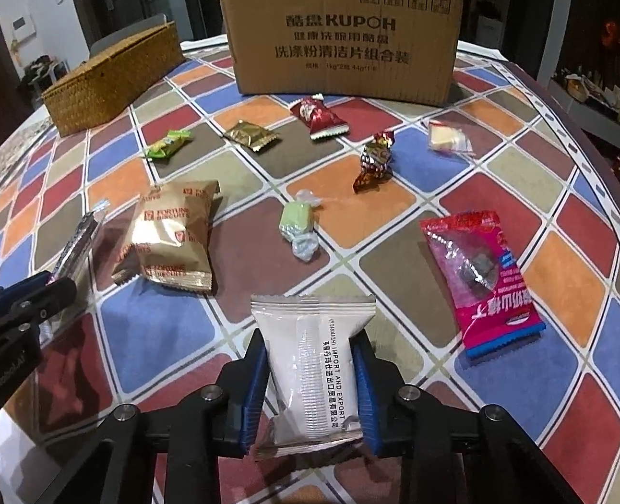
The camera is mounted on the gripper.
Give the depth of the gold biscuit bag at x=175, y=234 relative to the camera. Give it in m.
0.152 m

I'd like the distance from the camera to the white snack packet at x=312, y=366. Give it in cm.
9.6 cm

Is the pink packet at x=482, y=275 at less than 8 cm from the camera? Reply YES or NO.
NO

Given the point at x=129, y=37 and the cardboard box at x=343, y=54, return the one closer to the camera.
The cardboard box at x=343, y=54

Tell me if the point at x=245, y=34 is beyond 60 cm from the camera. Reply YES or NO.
NO

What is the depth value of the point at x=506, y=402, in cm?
11.0 cm

